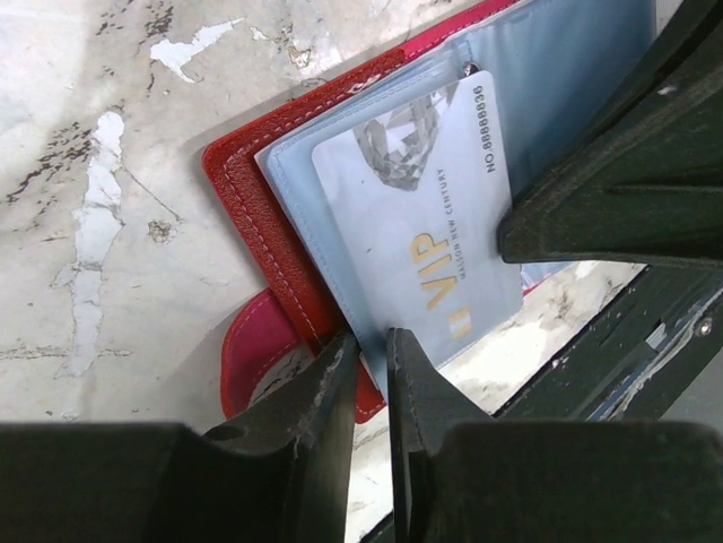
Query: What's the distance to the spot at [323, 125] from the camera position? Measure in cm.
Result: 11.6 centimeters
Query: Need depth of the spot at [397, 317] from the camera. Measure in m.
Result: 0.147 meters
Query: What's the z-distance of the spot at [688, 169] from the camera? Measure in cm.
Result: 12.4 centimeters
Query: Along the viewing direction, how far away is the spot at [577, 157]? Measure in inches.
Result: 5.2 inches
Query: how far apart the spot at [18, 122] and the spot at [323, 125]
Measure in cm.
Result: 6.0 centimeters
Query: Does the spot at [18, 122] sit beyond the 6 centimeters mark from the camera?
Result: yes
